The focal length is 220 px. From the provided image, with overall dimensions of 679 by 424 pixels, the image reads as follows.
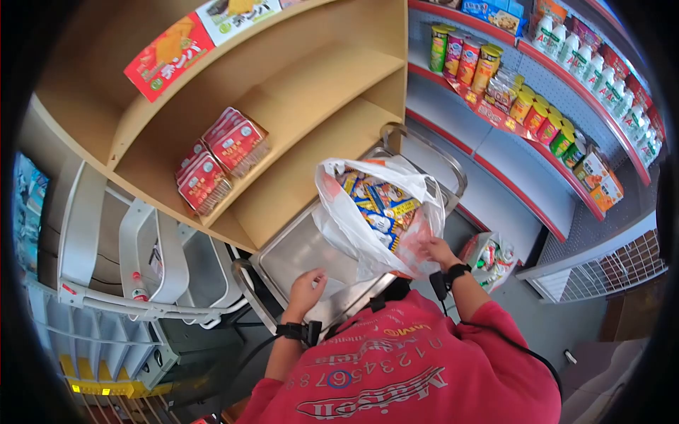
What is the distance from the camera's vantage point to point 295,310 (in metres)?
0.416

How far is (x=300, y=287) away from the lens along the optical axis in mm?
439

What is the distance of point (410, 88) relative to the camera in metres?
1.167

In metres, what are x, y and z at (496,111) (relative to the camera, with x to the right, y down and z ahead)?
(0.587, -0.374, 0.625)

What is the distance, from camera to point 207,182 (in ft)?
1.558

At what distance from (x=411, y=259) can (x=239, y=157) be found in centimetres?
57.6

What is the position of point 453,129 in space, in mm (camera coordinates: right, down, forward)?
(561, -402, 959)

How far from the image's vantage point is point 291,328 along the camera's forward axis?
38.9 centimetres

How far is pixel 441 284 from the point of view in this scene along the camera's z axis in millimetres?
450

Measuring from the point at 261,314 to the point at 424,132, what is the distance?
1.300 m

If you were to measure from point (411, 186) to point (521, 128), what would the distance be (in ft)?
1.792

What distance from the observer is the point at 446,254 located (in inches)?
19.39

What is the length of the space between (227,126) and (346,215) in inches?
17.19

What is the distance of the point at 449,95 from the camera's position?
104.0 cm

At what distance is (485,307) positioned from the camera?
0.299m

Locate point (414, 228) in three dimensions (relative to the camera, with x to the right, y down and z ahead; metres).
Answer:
(0.232, 0.065, 0.685)

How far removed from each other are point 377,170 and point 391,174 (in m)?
0.041
